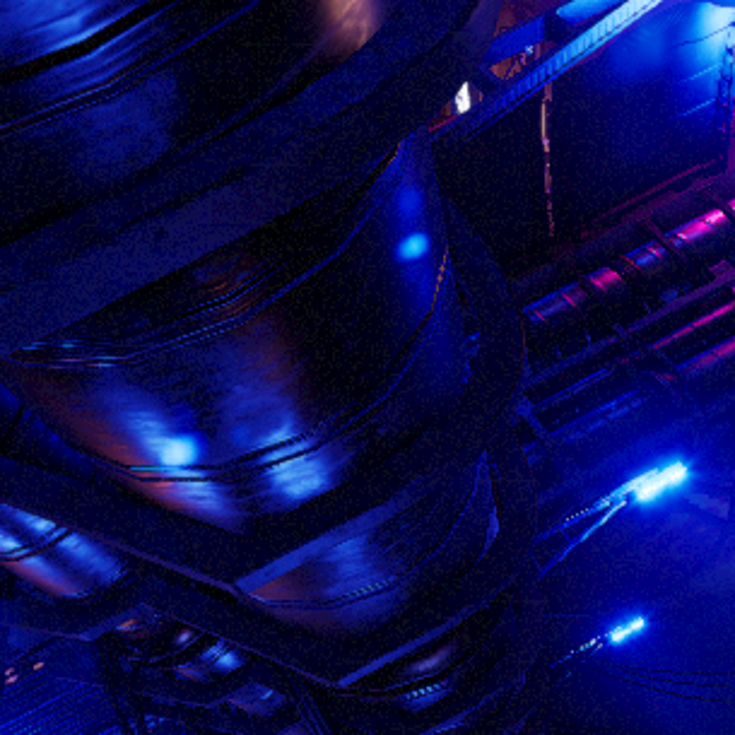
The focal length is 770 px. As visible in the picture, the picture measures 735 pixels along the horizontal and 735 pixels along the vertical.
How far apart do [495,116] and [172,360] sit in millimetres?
3119

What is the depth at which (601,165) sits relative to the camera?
16.1 meters

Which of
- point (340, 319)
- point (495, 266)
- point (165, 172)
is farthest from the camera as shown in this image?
point (495, 266)

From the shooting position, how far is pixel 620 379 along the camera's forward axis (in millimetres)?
16339

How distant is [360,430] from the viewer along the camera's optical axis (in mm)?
2610

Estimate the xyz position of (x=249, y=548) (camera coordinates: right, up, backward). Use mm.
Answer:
(-418, -618, -2671)

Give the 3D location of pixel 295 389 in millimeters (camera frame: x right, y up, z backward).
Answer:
(-219, -58, -2247)

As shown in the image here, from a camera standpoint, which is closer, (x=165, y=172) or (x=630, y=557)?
(x=165, y=172)

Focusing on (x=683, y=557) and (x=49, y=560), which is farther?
(x=683, y=557)

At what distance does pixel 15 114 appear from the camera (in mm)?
1327

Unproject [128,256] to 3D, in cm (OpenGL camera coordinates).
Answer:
(-46, 22, -145)

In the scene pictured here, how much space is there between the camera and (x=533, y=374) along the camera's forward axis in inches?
648

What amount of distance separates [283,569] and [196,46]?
1857 mm

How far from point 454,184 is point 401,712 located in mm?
10741

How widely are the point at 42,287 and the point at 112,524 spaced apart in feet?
5.34

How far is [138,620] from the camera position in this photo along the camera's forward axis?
475 centimetres

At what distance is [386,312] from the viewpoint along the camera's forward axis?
7.67ft

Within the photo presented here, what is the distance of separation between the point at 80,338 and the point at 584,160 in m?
15.4

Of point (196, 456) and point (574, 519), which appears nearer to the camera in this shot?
point (196, 456)

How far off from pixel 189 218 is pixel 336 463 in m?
1.38

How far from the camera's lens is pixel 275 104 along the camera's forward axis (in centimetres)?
158

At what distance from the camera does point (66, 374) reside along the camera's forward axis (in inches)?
79.3

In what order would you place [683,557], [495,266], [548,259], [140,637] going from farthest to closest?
[683,557] → [548,259] → [140,637] → [495,266]
